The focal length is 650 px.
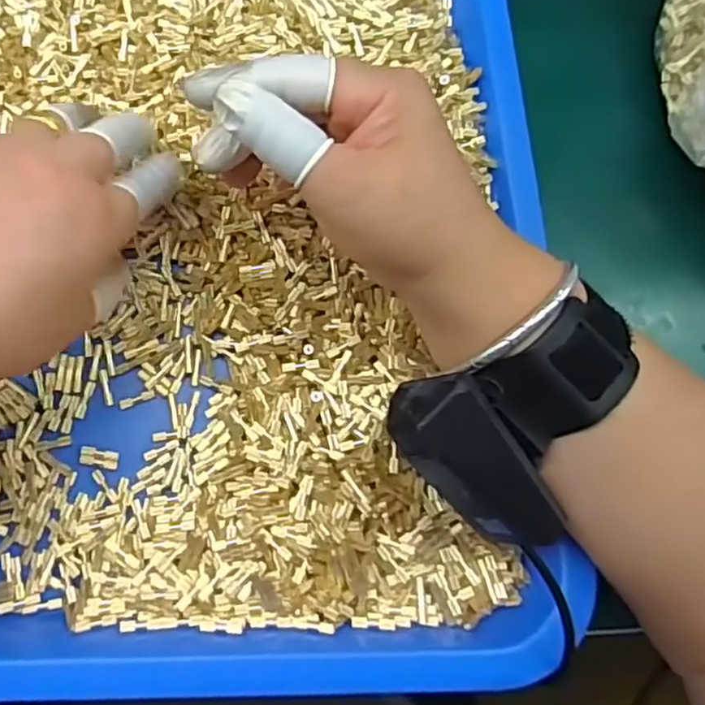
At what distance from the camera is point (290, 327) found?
30.1 centimetres

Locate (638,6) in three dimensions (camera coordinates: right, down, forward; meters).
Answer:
(0.163, -0.206, 0.392)

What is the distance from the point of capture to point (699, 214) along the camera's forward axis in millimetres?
381

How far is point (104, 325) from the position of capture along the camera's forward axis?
0.968 feet

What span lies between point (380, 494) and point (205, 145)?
163mm

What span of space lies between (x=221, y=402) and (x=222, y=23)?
0.622 feet

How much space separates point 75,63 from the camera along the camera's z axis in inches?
11.60

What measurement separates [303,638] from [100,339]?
15.6cm

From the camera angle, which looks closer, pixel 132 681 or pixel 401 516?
pixel 132 681

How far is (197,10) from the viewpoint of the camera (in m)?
0.301

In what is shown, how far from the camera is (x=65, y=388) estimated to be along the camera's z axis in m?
0.288

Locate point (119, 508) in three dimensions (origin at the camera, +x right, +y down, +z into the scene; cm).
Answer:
(-10.6, 6.7, 28.4)

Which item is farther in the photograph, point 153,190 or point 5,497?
point 5,497

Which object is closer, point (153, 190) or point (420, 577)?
point (153, 190)

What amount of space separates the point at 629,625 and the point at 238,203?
24.8cm

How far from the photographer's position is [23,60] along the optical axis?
0.289m

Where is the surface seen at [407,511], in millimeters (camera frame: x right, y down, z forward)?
(18, 65, 295)

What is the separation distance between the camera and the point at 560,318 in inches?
9.50

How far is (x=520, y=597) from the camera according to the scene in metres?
0.300

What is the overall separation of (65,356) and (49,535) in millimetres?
79

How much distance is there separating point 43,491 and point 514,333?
0.209m
